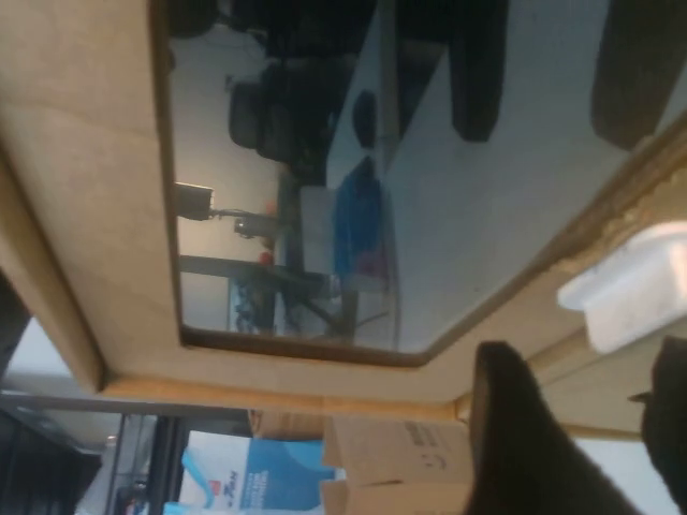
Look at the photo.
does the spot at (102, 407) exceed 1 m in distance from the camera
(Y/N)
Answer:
Y
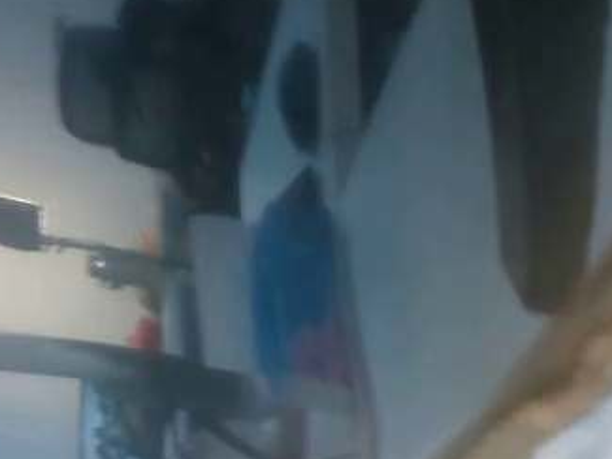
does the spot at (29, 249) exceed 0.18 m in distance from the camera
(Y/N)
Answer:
N
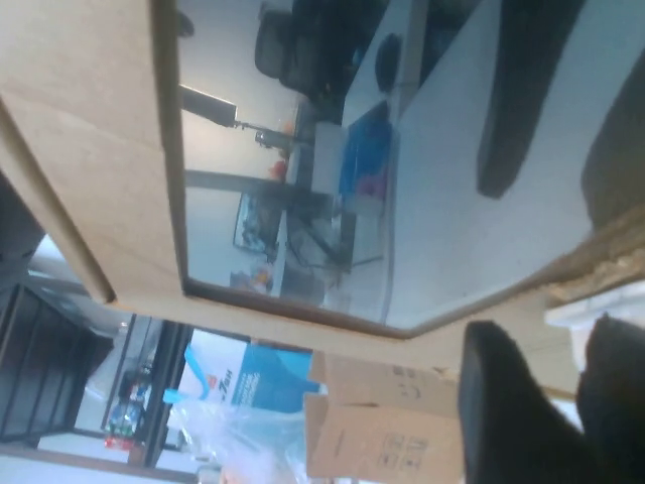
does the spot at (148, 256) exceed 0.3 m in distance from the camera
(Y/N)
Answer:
N
